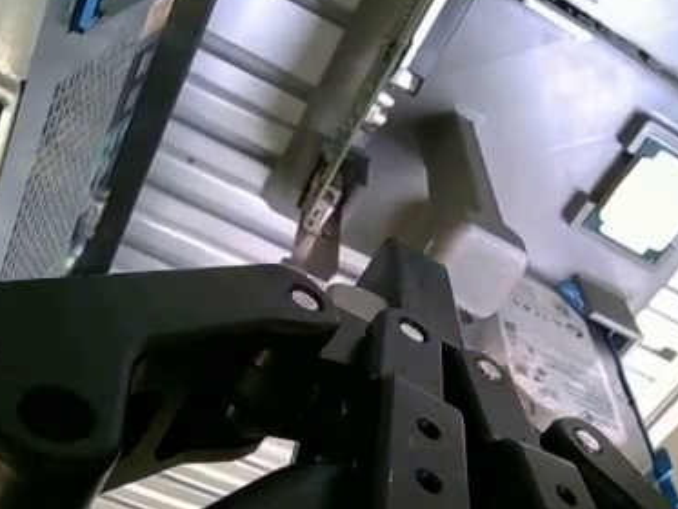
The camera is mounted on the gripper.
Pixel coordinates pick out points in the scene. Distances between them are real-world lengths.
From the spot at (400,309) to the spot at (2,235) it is 0.152 m.
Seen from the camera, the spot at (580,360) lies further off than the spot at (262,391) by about 0.217 m.
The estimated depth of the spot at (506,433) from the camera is 0.105 m.
